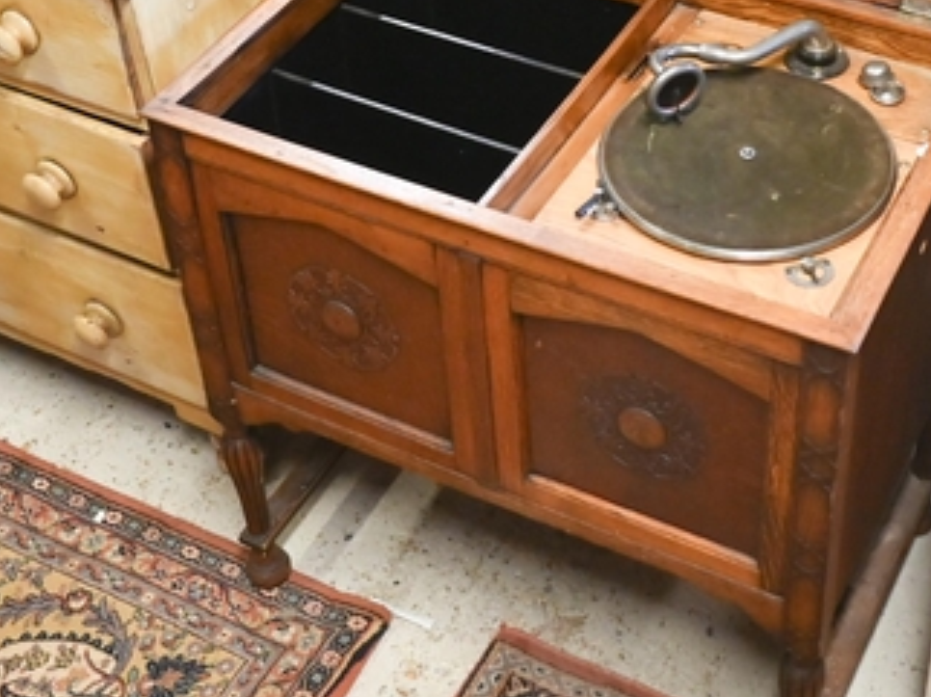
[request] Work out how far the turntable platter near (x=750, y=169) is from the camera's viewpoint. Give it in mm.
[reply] 2517mm.
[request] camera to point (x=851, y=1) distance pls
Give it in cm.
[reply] 264.1cm.
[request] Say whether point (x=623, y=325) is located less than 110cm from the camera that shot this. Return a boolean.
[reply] False
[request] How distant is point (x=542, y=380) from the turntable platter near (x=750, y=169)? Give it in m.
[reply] 0.306m.
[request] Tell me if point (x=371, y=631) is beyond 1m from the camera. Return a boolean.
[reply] True
